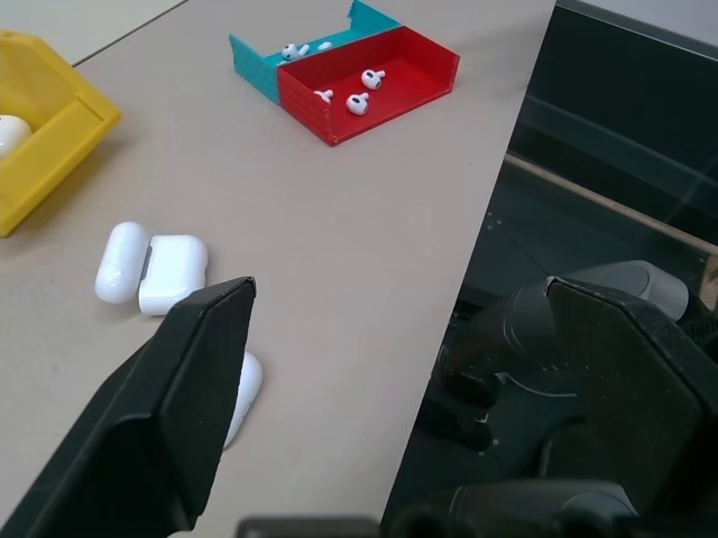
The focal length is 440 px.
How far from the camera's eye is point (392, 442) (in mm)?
205

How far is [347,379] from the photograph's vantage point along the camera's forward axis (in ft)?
0.726

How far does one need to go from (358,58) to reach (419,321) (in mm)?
264

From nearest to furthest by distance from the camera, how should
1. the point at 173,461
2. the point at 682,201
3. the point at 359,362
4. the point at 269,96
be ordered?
the point at 173,461, the point at 359,362, the point at 269,96, the point at 682,201

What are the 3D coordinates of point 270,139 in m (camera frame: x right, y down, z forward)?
(-0.065, -0.098, 0.326)

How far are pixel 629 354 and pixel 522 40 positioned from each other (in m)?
0.476

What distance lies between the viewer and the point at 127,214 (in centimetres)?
27.2

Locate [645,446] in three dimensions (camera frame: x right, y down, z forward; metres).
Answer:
(0.045, 0.028, 0.068)

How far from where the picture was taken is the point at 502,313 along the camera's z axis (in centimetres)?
51.3

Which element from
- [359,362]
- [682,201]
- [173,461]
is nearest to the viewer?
[173,461]

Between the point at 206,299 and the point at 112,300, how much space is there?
178mm

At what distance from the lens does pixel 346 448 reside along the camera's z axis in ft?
0.662

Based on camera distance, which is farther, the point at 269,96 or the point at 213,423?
the point at 269,96

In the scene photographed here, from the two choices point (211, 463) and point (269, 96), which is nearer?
point (211, 463)

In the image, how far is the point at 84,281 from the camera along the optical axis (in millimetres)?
242

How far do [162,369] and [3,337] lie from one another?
0.218 metres

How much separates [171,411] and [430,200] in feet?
0.858

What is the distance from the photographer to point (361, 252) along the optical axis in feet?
0.885

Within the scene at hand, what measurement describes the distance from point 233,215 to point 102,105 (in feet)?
0.401

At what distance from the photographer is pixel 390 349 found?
0.233 meters

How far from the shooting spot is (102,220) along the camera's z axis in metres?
0.268

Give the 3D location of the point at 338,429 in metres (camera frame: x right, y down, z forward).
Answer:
(-0.009, 0.075, 0.207)

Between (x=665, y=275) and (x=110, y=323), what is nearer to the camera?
(x=110, y=323)
